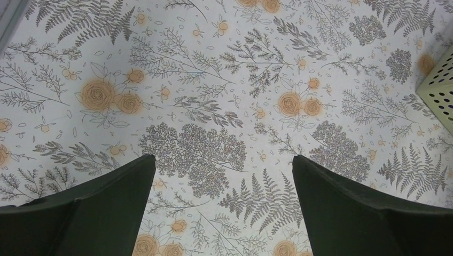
### Please say if the basket at (435, 90) is on the left or right of the tool.
right

### Is my end effector aligned on the floral table cover at (224, 85) inside 4.1 cm? True or false?
false

